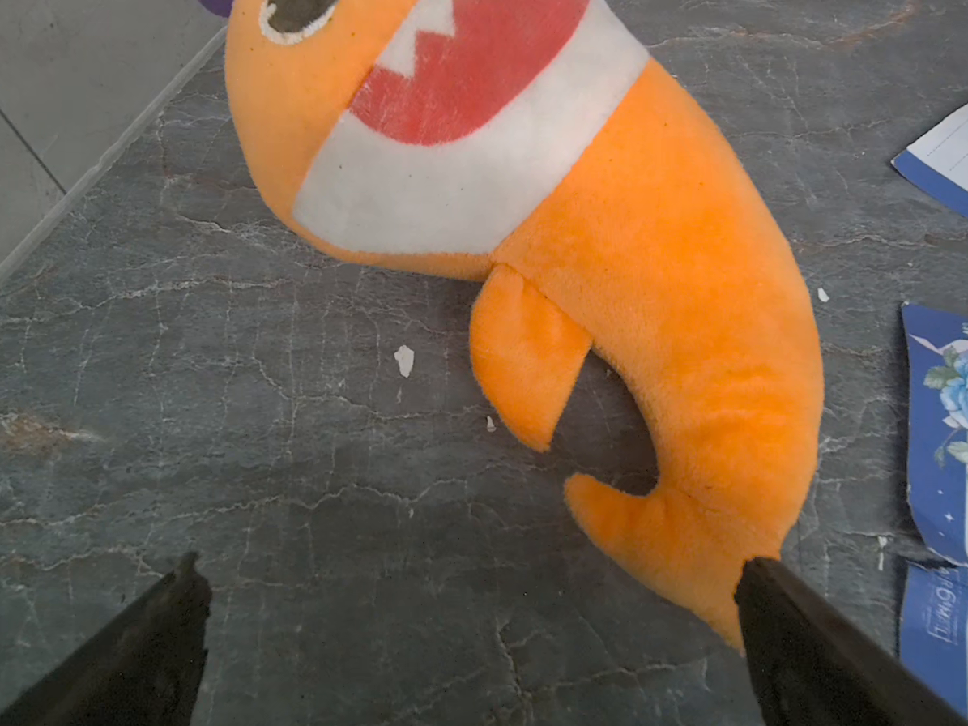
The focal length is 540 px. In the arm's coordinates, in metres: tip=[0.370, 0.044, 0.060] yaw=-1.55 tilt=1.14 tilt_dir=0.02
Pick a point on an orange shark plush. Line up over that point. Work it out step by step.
Orange shark plush: at (539, 207)
Where the gripper would land: (475, 643)
Gap right in the picture ≈ 0.018 m
Gap up in the picture ≈ 0.082 m
Picture right, in the arm's axes = (cos(yaw), sin(yaw)) = (cos(-1.55), sin(-1.55)) = (0.021, -1.000)
Picture up, in the arm's axes = (-sin(yaw), cos(yaw)) = (1.000, 0.021)
Move = gap right * picture right + gap up * picture up = 0.018 * (0.021, -1.000) + 0.082 * (1.000, 0.021) = (0.082, -0.016) m
Goal = tip + move = (0.370, 0.044) + (0.082, -0.016) = (0.452, 0.028) m
Distance to move = sqrt(0.082^2 + (-0.016)^2) = 0.084 m
Lined up before moving (within 0.02 m)? 0.084 >= 0.02, so no
